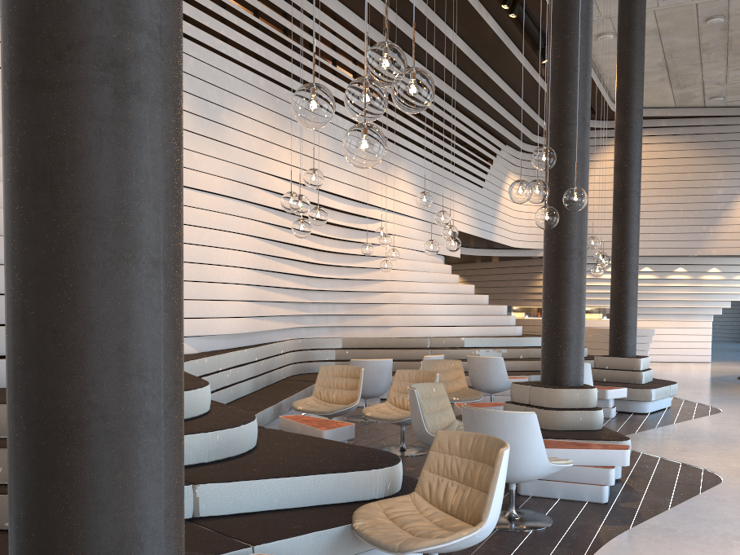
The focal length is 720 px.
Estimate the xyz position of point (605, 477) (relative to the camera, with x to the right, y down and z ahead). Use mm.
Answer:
(1691, 1433, 5042)

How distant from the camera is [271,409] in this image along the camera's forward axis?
7.24 meters

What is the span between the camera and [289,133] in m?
8.68

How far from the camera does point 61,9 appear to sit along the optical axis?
1461 mm

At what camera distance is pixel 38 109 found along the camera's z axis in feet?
4.78

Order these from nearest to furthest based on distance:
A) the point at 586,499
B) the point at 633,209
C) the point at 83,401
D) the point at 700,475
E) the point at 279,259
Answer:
the point at 83,401, the point at 586,499, the point at 700,475, the point at 279,259, the point at 633,209

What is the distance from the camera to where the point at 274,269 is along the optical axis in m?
8.69

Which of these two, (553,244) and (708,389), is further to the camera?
(708,389)

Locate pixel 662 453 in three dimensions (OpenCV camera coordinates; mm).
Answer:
(2815, 1693, 6804)

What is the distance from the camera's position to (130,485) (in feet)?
4.80

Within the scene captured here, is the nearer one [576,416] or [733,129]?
[576,416]

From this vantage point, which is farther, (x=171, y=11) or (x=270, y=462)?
(x=270, y=462)

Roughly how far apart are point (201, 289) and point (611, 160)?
44.6ft

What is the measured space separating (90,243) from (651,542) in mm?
3875

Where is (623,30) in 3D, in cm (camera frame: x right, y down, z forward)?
(355, -344, 1045)

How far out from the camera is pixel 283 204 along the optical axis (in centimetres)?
578

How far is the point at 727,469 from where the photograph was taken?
20.2 ft

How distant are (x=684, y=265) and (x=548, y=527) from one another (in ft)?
51.1

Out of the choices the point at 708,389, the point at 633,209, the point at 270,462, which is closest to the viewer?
the point at 270,462

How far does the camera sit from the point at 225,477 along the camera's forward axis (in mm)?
3418

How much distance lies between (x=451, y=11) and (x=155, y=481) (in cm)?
1064

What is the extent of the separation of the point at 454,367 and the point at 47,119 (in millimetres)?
7490

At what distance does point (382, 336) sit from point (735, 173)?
36.0ft
